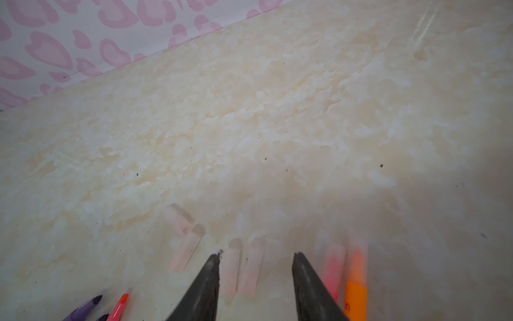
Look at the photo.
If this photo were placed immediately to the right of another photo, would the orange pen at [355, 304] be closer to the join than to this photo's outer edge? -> No
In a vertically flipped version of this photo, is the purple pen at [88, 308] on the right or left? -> Left
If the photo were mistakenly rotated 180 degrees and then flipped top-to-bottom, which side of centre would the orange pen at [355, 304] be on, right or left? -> Left
